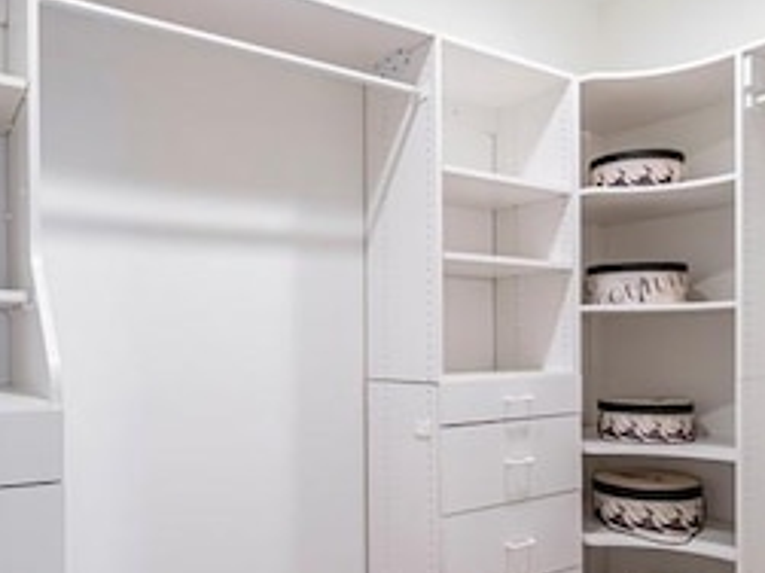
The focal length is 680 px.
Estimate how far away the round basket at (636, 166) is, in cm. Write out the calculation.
Edge pixels: (587, 171), (686, 165)
True span ≈ 32.1 cm
Span in the image = √((686 - 587)² + (171 - 165)²) = 99 px
Depth = focal length × true span / span in the image = 680 × 32.1 / 99 = 220.5 cm
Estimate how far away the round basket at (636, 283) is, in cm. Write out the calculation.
Edge pixels: (583, 285), (690, 283)
True span ≈ 34.1 cm
Span in the image = √((690 - 583)² + (285 - 283)²) = 107 px
Depth = focal length × true span / span in the image = 680 × 34.1 / 107 = 216.7 cm
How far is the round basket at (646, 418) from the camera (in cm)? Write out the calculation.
Edge pixels: (596, 420), (697, 420)
True span ≈ 32.6 cm
Span in the image = 697 - 596 = 101 px
Depth = focal length × true span / span in the image = 680 × 32.6 / 101 = 219.5 cm
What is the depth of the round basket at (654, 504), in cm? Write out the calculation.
Edge pixels: (591, 499), (706, 508)
True span ≈ 36.9 cm
Span in the image = √((706 - 591)² + (508 - 499)²) = 115 px
Depth = focal length × true span / span in the image = 680 × 36.9 / 115 = 218.2 cm
